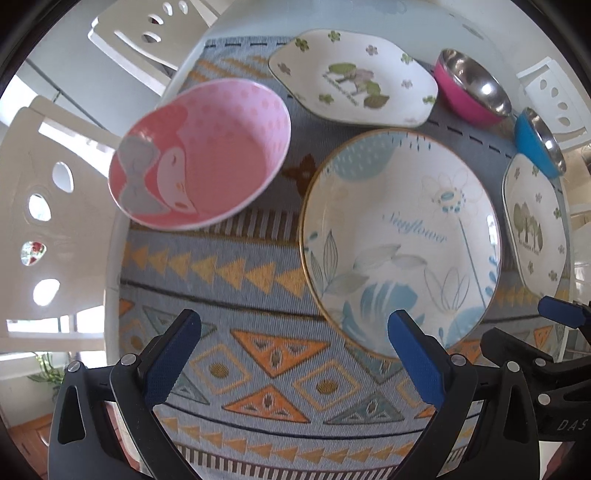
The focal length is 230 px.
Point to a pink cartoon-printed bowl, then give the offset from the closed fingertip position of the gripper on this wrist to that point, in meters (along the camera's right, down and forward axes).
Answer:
(200, 155), offset (-0.084, -0.117, 0.052)

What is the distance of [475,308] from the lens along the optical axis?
0.15 metres

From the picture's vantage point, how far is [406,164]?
0.18 metres

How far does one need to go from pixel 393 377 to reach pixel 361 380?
30mm

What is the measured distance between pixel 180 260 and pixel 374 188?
17.3 cm

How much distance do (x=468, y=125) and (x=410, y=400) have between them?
1.035 ft

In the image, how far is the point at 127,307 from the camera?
16.8 centimetres

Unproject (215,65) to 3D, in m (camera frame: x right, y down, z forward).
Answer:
(-0.102, -0.238, 0.215)

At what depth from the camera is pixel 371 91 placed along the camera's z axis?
0.20 m

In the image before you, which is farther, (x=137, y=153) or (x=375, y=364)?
(x=375, y=364)

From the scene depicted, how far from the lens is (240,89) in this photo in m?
0.14

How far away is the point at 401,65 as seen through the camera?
0.19 metres

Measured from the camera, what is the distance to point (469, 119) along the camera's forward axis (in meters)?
0.17

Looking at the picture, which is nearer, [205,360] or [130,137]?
[130,137]

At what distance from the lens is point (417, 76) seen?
180 millimetres

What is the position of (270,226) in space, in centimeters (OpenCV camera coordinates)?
(-1.8, -1.5, 17.6)

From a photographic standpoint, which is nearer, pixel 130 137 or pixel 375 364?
pixel 130 137

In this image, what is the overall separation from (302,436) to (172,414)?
0.13 meters
